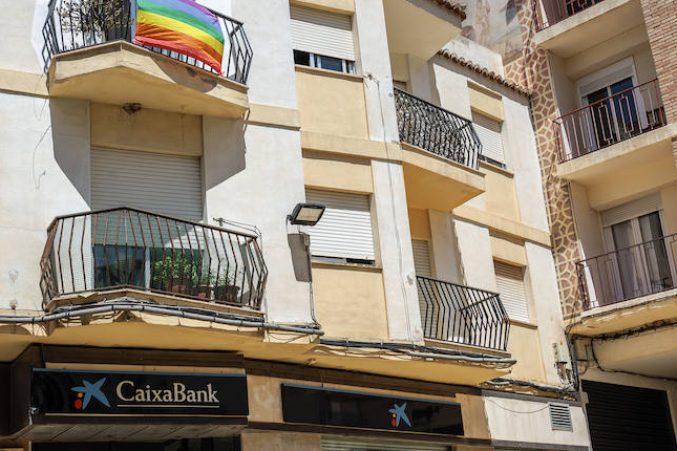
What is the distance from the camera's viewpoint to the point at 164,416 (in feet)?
35.1

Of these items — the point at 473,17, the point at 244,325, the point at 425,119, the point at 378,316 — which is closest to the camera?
the point at 244,325

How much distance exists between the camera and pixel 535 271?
18.2 meters

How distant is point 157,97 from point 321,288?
3687mm

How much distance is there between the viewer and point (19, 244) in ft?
35.4

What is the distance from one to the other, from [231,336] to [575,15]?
38.2 ft

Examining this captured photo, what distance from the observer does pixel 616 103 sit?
1932cm

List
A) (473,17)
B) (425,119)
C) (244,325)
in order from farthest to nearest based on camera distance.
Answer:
(473,17), (425,119), (244,325)

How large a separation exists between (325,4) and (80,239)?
21.6 ft

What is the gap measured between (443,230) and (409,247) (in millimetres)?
2032

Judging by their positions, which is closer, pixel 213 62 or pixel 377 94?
pixel 213 62

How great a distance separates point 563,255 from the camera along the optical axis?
1875 cm

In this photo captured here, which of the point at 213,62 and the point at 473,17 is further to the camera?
the point at 473,17

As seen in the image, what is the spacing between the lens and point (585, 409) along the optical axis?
17374mm

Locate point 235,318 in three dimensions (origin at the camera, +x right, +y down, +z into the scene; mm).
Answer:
(-1313, 1179, 11249)

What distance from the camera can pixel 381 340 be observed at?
1346cm

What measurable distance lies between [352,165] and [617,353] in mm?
6939

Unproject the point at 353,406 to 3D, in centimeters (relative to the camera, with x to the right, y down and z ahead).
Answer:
(20, 266, 1317)

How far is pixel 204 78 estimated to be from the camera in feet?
40.6

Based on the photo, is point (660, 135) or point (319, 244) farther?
point (660, 135)

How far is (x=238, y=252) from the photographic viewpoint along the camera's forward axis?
40.1ft

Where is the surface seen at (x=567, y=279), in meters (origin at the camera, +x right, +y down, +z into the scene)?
(4.48, 1.10, 18.52)

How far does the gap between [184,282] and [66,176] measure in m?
2.12
